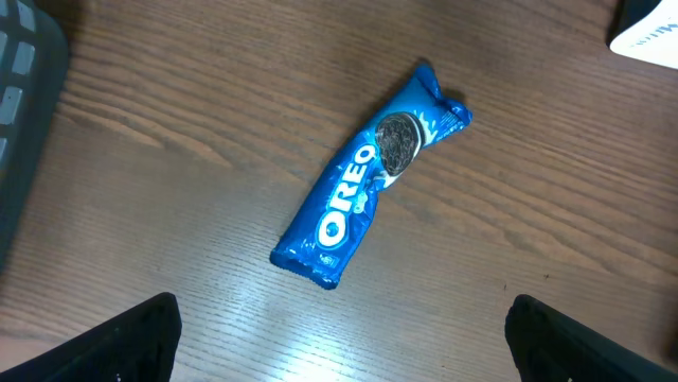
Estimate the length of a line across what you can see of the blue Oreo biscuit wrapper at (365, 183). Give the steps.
True size ≈ 18.6 cm
Edge pixels: (294, 271), (441, 91)
Size in pixels = √((441 − 294)² + (271 − 91)²) = 232 px
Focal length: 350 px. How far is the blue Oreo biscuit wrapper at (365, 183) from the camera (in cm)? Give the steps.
Depth = focal length × true size ÷ size in pixels = 350 × 18.6 ÷ 232 = 28.1 cm
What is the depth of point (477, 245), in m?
0.300
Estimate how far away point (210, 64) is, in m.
0.287
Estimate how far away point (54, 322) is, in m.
0.298
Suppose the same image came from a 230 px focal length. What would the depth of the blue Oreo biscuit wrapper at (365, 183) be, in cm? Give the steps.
Depth = focal length × true size ÷ size in pixels = 230 × 18.6 ÷ 232 = 18.4 cm
